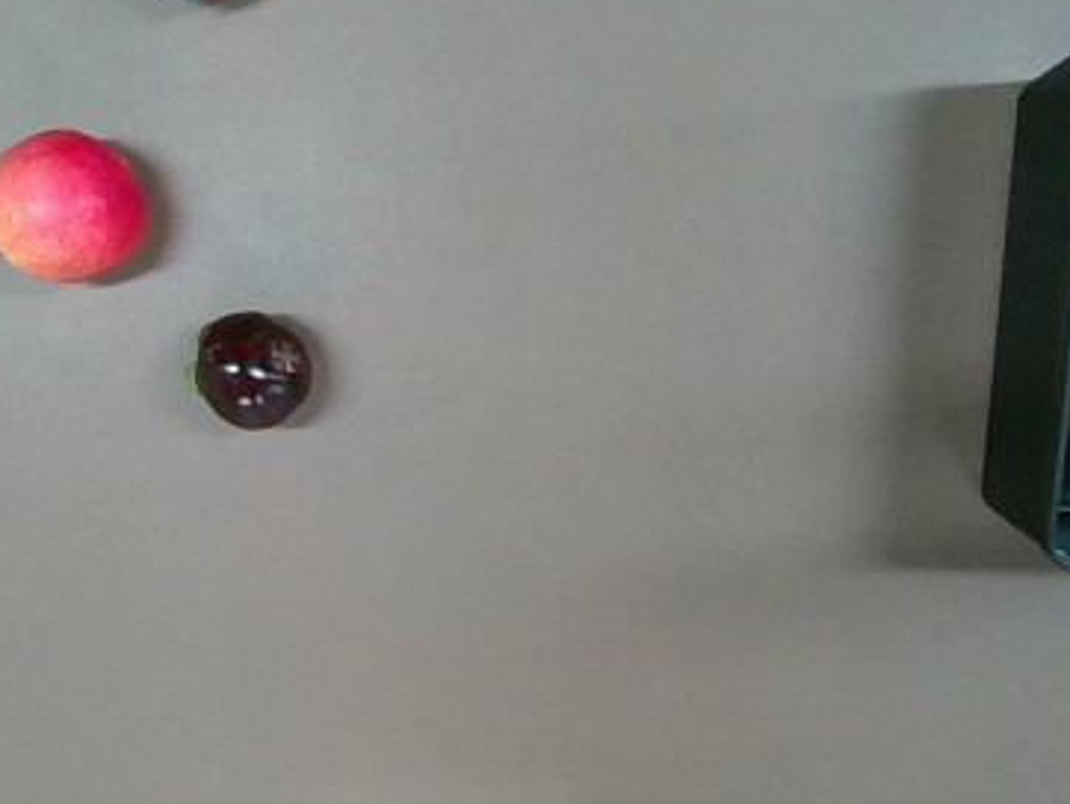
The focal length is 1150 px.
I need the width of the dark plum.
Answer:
6.1 cm, roughly.
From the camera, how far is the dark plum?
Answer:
It's about 57.9 cm away.
